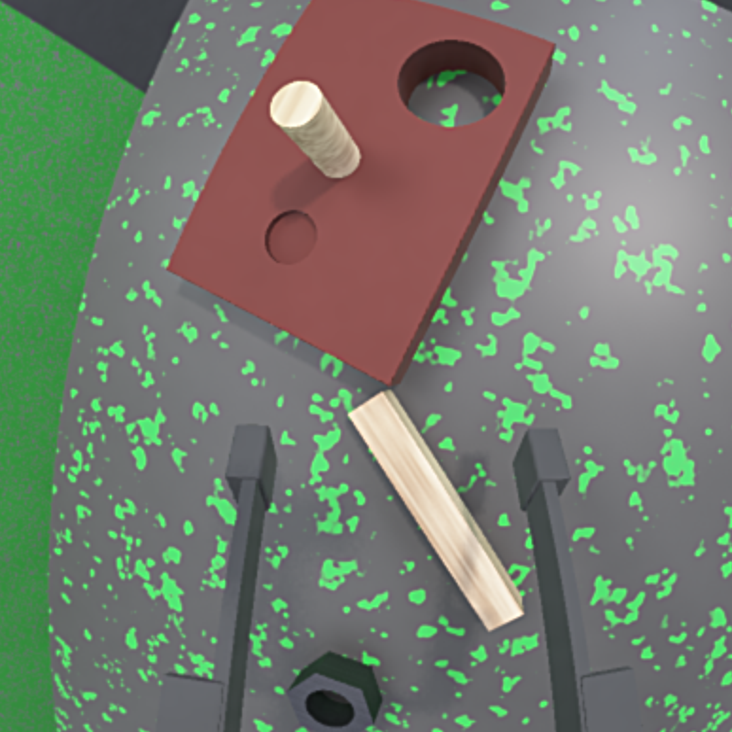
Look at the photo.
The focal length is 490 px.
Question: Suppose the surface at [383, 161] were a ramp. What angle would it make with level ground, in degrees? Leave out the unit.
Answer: 0

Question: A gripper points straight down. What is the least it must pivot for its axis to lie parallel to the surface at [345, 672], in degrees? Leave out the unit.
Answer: 1

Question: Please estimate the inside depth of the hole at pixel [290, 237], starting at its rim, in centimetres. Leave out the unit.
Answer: 0.4

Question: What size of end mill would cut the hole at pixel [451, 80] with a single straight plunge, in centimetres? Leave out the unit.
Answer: 4.3

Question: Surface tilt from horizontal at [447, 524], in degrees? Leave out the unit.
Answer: 0

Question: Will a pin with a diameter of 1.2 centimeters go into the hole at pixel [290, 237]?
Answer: Yes.

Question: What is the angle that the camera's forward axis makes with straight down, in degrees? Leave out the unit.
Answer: 14

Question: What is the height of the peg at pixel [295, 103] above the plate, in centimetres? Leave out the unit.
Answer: 4.7

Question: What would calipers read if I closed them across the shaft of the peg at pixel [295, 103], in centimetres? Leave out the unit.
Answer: 1.7

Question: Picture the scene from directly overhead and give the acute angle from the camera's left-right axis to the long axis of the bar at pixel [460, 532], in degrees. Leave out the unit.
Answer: 56

